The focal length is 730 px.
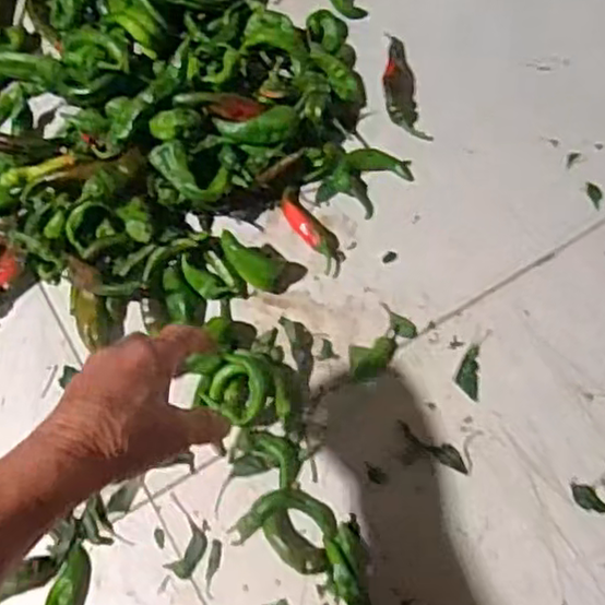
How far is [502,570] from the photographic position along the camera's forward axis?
0.589m

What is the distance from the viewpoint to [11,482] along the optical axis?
1.069 feet

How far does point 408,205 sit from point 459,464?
258mm

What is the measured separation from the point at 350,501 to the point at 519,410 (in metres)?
0.171

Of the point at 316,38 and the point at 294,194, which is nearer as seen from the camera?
the point at 294,194

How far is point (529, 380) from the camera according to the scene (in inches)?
25.48

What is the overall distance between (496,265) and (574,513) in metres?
0.235

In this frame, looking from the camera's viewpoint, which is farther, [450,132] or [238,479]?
[450,132]

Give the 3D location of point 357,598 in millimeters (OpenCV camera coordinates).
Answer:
(45, 238, 580)

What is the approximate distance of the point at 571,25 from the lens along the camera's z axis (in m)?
0.792

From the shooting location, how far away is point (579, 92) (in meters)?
0.755

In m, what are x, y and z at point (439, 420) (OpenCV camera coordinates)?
(0.121, 0.104, 0.635)

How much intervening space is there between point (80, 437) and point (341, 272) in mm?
382

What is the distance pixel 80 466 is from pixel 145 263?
363 millimetres

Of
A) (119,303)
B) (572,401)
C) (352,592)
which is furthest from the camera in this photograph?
(119,303)

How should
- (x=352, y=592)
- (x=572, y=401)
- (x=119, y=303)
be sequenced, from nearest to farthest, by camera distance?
(x=352, y=592) → (x=572, y=401) → (x=119, y=303)

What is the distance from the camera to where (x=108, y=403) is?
0.378 m

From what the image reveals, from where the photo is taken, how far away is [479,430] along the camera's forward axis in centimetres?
63.2

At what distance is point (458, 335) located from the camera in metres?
0.665

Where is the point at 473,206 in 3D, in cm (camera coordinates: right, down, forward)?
(16.9, -9.4, 71.2)

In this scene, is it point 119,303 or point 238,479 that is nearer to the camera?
point 238,479

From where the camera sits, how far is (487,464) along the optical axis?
0.621m

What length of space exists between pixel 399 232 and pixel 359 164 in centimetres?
8.3
